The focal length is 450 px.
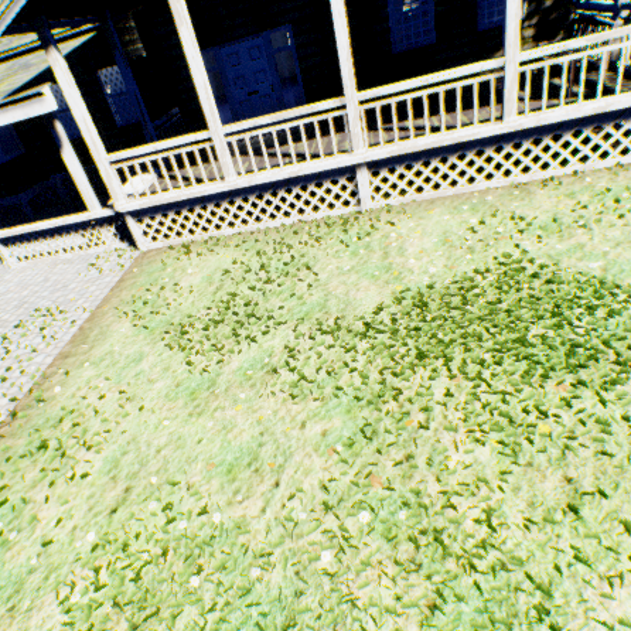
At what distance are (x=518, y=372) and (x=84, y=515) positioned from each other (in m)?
4.60

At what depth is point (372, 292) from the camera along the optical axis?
259 inches

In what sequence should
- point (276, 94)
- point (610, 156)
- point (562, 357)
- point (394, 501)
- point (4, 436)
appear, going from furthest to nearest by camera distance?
point (276, 94)
point (610, 156)
point (4, 436)
point (562, 357)
point (394, 501)

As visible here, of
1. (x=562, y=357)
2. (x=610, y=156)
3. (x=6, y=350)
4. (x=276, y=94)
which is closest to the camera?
(x=562, y=357)

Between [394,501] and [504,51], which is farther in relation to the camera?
[504,51]

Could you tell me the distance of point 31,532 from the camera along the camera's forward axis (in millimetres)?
4229

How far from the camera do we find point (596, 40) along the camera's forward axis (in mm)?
7297

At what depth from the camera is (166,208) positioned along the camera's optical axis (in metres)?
9.30

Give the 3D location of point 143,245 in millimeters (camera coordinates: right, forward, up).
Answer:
(-3848, 9766, 1559)

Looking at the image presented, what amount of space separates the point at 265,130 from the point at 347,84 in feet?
5.35

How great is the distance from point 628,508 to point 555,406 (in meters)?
1.01

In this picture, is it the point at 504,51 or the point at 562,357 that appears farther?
the point at 504,51

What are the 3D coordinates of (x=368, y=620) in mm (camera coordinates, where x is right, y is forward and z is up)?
(355, 3174, -2118)

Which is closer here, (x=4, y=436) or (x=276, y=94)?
(x=4, y=436)

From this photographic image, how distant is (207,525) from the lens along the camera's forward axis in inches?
157

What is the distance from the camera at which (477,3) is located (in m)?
11.1

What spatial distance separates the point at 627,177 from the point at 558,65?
8.61 feet

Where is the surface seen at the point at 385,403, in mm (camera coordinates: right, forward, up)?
(707, 4790, -921)

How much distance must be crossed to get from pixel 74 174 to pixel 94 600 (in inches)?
342

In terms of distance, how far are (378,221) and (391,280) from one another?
211cm

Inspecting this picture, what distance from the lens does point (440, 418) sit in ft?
14.8

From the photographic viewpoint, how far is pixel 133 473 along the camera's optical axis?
463 centimetres

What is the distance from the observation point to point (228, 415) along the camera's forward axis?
5.08 metres
